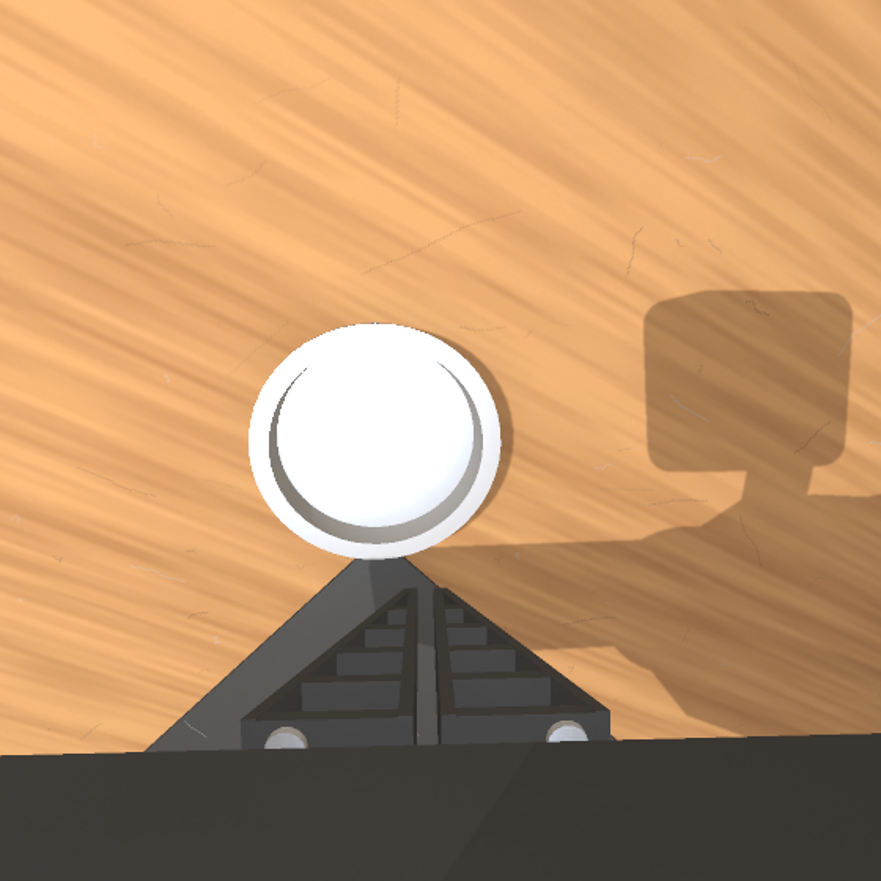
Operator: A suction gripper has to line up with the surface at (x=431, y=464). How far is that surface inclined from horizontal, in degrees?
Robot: 0°
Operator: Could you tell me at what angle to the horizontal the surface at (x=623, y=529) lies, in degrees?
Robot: 0°
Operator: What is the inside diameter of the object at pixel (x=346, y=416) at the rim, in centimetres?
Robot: 6 cm
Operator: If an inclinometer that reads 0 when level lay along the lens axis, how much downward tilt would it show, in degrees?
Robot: 69°
